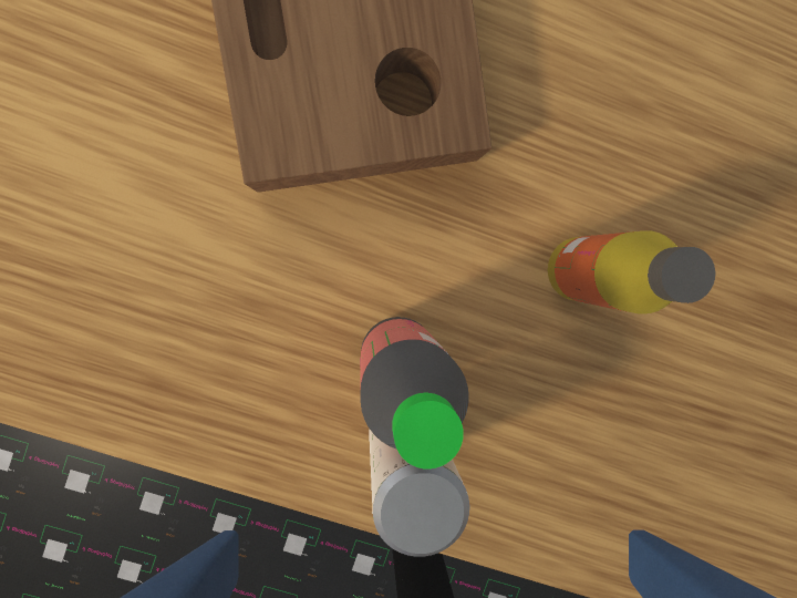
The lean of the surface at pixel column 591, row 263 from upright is 0 degrees.
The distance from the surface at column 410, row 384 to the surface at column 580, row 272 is 165 mm.
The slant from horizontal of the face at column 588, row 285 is 90 degrees.
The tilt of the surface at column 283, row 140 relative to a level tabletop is 0 degrees.
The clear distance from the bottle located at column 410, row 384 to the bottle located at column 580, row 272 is 104 mm.
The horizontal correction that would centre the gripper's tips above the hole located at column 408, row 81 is 192 mm.
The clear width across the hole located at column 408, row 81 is 45 mm.
